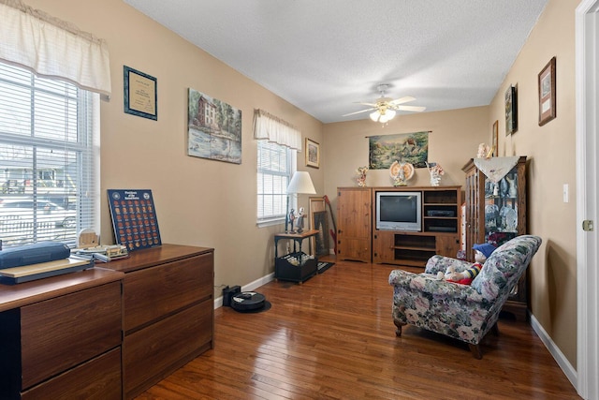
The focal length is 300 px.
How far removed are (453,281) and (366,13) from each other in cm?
230

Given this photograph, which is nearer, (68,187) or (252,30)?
(68,187)

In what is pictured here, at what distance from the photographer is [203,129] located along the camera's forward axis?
3.06 meters

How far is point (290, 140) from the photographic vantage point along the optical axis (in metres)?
4.70

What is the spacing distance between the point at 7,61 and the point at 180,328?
6.15 ft

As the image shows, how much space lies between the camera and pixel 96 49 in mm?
2107

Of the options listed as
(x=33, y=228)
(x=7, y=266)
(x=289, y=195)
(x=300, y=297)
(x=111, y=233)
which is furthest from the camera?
(x=289, y=195)

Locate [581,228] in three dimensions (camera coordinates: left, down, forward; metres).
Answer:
(-1.66, 0.17, 1.78)

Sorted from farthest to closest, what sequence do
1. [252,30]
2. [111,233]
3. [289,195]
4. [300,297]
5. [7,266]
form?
[289,195] → [300,297] → [252,30] → [111,233] → [7,266]

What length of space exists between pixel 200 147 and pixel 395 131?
391 cm

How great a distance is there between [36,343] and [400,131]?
221 inches

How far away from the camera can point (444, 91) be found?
14.3 ft

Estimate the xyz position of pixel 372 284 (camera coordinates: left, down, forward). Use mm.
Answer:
(-977, 1134, 4082)

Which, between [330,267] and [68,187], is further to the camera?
[330,267]

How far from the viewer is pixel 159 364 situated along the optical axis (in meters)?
1.95

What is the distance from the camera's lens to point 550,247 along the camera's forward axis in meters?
2.38

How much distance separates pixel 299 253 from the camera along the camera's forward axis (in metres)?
4.23

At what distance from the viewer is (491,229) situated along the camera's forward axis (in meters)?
3.07

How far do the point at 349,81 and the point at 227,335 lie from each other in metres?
3.25

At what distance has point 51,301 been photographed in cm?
134

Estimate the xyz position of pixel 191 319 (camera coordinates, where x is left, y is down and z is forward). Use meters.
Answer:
(0.78, 0.86, 2.19)

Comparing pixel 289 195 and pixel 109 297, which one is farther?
pixel 289 195

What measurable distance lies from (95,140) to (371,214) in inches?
168
